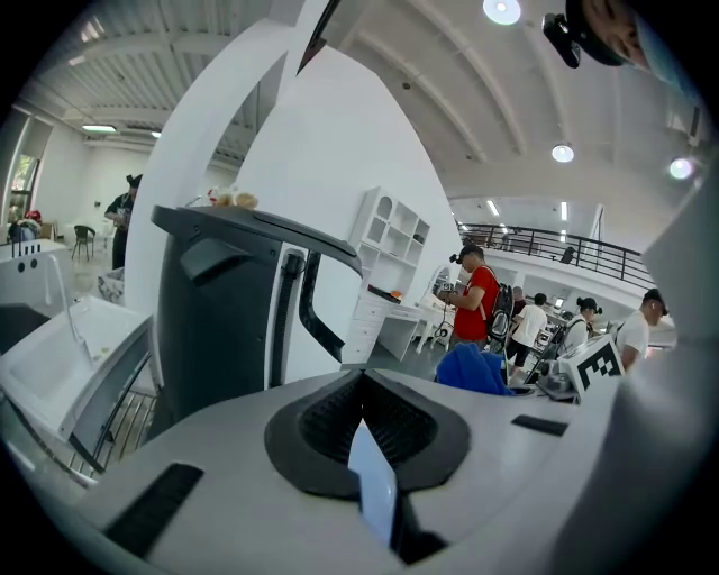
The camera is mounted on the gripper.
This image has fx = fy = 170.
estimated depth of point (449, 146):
393cm
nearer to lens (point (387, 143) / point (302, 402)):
Point (302, 402)
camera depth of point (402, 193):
213cm
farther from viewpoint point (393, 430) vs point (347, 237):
Point (347, 237)
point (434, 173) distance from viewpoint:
232cm
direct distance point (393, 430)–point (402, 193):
254cm
